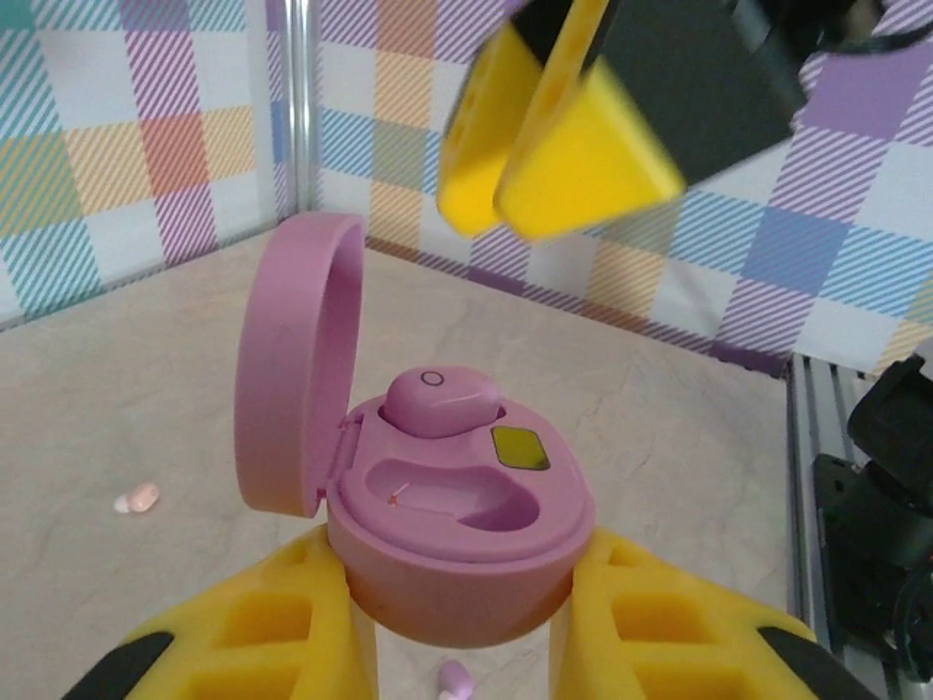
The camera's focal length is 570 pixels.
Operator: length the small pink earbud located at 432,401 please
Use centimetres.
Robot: 2.1 cm
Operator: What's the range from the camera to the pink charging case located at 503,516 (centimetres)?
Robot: 8.4 cm
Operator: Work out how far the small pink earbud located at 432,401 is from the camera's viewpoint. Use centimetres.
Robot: 9.7 cm
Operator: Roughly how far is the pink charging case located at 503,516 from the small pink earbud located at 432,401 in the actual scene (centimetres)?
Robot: 2.3 cm
